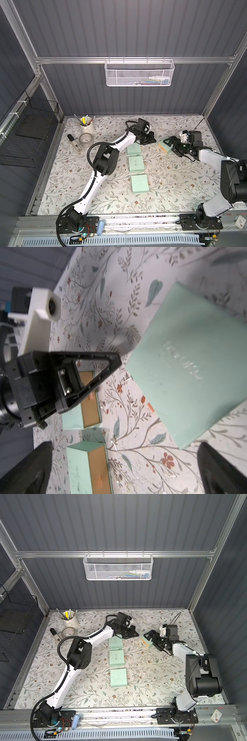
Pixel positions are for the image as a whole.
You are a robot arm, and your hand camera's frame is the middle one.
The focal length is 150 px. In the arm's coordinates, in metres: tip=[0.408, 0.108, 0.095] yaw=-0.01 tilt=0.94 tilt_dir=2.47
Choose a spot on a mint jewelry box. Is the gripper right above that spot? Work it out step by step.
Mint jewelry box: at (209, 362)
Where the gripper would land: (166, 433)
Error right in the picture ≈ 0.034 m
Error up in the picture ≈ 0.052 m
Picture right, in the arm's axes = (cos(yaw), sin(yaw)) = (cos(-0.01), sin(-0.01)) = (1.000, -0.010)
Picture up, in the arm's axes = (-sin(yaw), cos(yaw)) = (0.010, 1.000)
Move = error right · picture right + error up · picture up = 0.034 · (1.000, -0.010) + 0.052 · (0.010, 1.000) = (0.035, 0.052) m
Goal = tip + move = (0.408, 0.108) + (0.035, 0.052) = (0.443, 0.160) m
Distance to move = √(0.035² + 0.052²) = 0.063 m
Lined up (within 0.02 m)? 0.063 ≥ 0.02, so no
